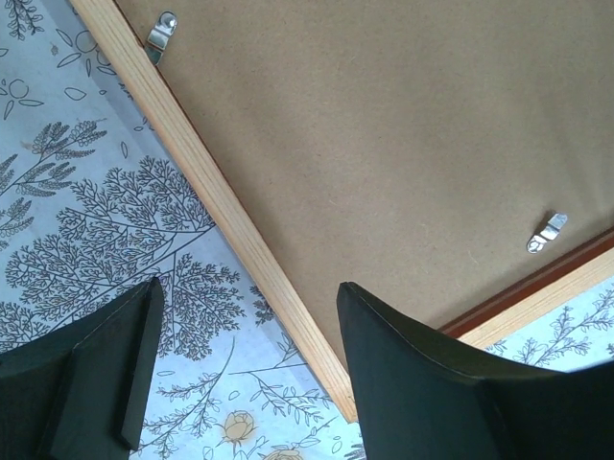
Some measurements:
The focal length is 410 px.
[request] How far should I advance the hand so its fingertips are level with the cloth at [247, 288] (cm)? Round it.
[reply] 3 cm.
